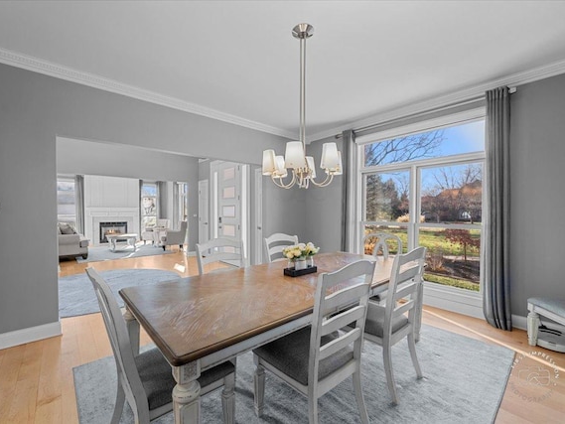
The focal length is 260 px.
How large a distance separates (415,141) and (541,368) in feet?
8.95

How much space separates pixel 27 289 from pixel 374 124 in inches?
181

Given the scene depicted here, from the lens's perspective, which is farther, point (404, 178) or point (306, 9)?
point (404, 178)

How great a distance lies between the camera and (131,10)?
1779mm

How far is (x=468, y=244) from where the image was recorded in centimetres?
330

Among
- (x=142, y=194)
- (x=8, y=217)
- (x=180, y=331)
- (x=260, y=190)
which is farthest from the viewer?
(x=142, y=194)

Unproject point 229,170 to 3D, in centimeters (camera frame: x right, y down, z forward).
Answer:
(-120, -94, 582)

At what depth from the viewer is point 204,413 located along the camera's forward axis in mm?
1602

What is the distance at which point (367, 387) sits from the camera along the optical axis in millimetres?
1899

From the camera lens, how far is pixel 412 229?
3.67 meters

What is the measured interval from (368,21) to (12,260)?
3667mm

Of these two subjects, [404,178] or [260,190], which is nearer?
[404,178]

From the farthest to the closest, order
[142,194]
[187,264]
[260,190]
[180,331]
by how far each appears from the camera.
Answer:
1. [142,194]
2. [187,264]
3. [260,190]
4. [180,331]

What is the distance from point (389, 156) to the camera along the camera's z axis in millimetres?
3957

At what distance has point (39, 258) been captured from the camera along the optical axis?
8.03ft

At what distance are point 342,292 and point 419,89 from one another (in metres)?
2.89

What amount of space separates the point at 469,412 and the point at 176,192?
9910mm

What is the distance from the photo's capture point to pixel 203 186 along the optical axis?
7331 millimetres

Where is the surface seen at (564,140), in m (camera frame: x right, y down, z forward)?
(2.68, -0.68, 2.58)

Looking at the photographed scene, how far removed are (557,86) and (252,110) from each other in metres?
3.25

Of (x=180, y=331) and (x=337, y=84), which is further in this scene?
(x=337, y=84)

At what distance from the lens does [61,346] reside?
235 centimetres

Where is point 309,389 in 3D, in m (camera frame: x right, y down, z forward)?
(0.13, 0.87, 1.27)
